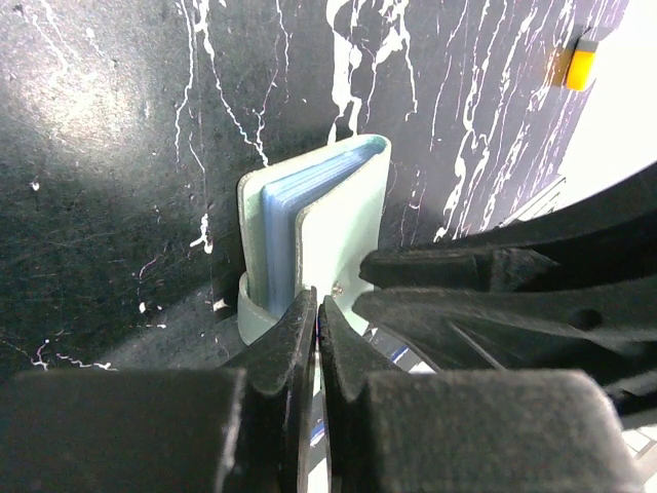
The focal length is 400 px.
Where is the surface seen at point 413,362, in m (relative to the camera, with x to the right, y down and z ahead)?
(0.096, 0.117, 0.418)

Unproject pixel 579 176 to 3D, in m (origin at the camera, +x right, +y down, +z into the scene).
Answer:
(0.410, -0.116, 0.632)

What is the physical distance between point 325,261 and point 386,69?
0.302 feet

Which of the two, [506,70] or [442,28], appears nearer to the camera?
[442,28]

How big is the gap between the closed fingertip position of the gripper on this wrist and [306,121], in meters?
0.068

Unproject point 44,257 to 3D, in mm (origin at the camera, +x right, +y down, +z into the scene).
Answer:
(-72, 2, 103)

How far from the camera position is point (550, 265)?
0.513 feet

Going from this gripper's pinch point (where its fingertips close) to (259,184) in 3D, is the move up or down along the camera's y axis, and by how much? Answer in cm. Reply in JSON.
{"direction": "up", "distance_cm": 4.2}

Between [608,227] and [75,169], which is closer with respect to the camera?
[75,169]

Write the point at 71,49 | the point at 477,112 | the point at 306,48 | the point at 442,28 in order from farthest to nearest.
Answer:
the point at 477,112 > the point at 442,28 > the point at 306,48 > the point at 71,49

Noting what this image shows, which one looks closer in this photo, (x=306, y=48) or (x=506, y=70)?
(x=306, y=48)

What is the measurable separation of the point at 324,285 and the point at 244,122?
6.9cm

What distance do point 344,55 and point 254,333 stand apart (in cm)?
11.5

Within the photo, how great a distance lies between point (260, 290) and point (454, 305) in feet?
0.245

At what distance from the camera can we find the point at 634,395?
0.140 m

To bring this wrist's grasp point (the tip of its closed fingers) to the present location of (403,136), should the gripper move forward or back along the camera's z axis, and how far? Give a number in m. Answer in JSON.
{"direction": "forward", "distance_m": 0.065}

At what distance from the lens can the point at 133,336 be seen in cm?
13.6

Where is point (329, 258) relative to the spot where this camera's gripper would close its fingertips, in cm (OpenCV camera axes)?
(0.5, -1.5, 0.7)

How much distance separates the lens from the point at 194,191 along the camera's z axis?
0.426ft

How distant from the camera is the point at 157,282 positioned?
0.440 feet

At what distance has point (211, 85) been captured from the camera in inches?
4.66

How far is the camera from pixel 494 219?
1.431 ft

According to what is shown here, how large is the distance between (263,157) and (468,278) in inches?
3.82

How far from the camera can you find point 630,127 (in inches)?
21.84

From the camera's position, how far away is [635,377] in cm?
12.6

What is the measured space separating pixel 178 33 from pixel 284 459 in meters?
0.104

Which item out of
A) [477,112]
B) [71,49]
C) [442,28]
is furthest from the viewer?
[477,112]
